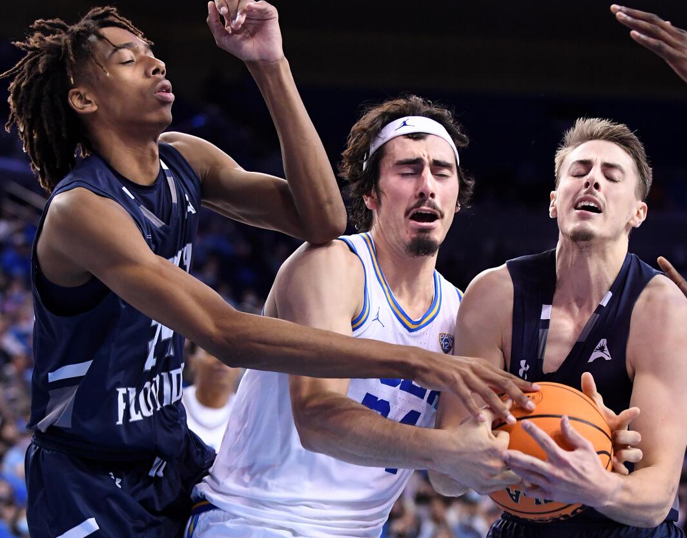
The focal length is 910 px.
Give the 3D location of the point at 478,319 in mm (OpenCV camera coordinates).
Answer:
(506, 188, 3406)

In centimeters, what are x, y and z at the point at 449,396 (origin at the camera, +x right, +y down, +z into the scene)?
(39, 47, 333)

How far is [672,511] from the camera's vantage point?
3.27m

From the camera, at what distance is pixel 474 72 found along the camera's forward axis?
1962cm

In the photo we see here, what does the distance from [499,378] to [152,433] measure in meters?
1.29

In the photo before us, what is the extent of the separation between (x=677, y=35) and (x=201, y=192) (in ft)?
6.65

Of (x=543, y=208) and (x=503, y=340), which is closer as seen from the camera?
(x=503, y=340)

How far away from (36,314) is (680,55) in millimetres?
2654

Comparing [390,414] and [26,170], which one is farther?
[26,170]

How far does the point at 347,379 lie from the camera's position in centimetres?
333

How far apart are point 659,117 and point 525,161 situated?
9.77 ft

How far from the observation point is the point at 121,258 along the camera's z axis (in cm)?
284

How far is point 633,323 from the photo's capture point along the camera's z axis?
3.27 meters

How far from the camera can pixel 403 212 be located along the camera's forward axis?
3634mm

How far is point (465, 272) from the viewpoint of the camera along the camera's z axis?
16.1 meters

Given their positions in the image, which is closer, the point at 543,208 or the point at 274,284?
the point at 274,284

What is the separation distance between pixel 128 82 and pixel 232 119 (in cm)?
1572

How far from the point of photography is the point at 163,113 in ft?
10.8

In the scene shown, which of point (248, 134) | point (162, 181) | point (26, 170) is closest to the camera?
point (162, 181)

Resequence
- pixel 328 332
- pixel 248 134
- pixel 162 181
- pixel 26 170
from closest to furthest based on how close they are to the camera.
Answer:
pixel 328 332, pixel 162 181, pixel 26 170, pixel 248 134

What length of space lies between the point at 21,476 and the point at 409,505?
4.19 meters

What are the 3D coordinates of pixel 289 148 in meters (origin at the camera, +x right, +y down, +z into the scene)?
(-0.20, -0.46, 3.46)

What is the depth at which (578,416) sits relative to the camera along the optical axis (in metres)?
2.91
